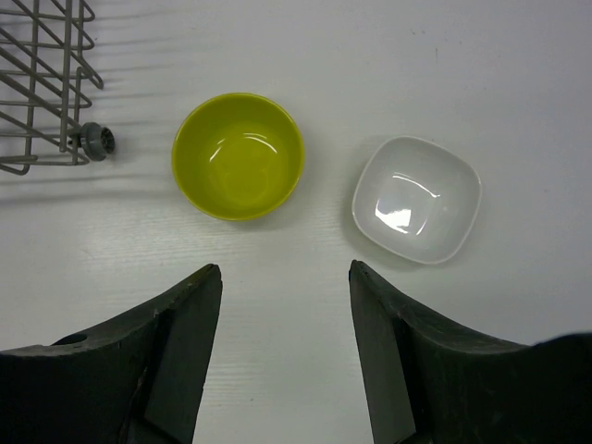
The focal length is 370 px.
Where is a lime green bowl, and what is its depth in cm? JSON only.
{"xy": [239, 147], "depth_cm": 35.3}
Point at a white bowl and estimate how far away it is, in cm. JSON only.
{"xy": [418, 193], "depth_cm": 34.7}
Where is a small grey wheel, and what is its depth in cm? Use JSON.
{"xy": [97, 141], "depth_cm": 32.6}
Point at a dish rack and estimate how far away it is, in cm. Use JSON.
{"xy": [46, 41], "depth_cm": 36.1}
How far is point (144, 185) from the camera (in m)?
0.359
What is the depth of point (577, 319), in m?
0.341
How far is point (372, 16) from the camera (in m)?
0.378
